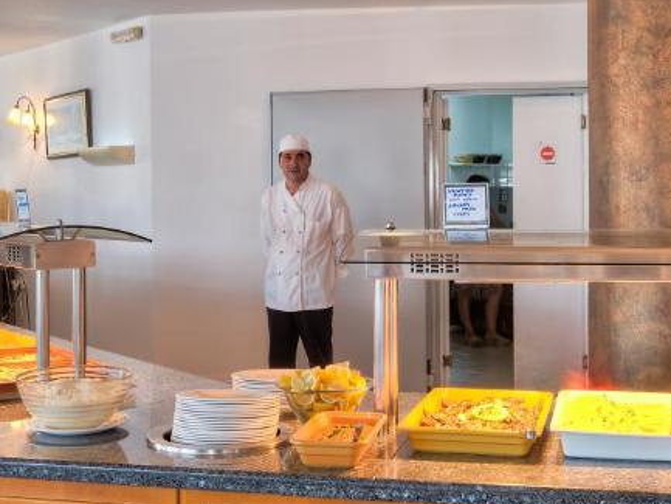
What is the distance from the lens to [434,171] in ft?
24.5

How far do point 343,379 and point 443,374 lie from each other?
15.8ft

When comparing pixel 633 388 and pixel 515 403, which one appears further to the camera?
pixel 633 388

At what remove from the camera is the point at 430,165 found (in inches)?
294

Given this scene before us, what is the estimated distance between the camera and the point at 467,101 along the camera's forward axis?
8024 millimetres

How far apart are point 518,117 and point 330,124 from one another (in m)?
1.28

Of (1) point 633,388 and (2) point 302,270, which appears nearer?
(1) point 633,388

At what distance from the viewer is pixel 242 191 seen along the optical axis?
791cm

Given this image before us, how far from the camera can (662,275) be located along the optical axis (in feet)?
7.75

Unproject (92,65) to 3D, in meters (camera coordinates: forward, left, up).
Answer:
(8.81, 1.81, 1.39)

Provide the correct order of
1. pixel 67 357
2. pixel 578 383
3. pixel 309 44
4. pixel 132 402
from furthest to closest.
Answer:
pixel 309 44, pixel 578 383, pixel 67 357, pixel 132 402

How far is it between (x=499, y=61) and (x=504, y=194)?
106cm

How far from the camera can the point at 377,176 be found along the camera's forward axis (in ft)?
24.9

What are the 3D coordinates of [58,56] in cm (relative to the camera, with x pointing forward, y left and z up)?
(935, 218, 154)

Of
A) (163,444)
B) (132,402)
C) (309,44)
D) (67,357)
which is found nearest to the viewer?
(163,444)

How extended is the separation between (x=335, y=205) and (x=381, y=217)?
98cm

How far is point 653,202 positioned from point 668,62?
51 cm

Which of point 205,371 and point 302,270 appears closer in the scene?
point 302,270

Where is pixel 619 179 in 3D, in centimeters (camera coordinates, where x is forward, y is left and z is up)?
(405, -104, 27)

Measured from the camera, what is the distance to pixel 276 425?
2664 mm

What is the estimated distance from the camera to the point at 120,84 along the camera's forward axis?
8.43m

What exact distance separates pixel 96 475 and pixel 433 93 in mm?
5267

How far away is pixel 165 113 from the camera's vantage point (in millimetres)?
8038
